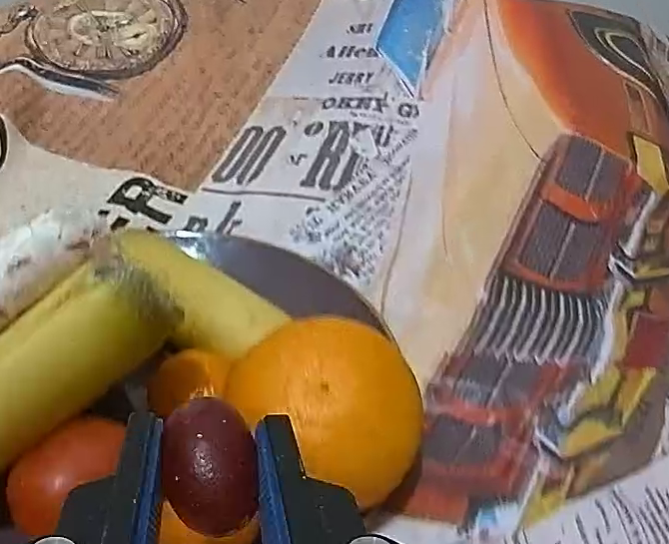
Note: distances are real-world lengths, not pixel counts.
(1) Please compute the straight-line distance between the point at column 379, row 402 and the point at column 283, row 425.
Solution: 72 millimetres
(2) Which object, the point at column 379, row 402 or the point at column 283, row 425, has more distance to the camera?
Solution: the point at column 379, row 402
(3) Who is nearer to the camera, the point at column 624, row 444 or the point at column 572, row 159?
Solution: the point at column 624, row 444
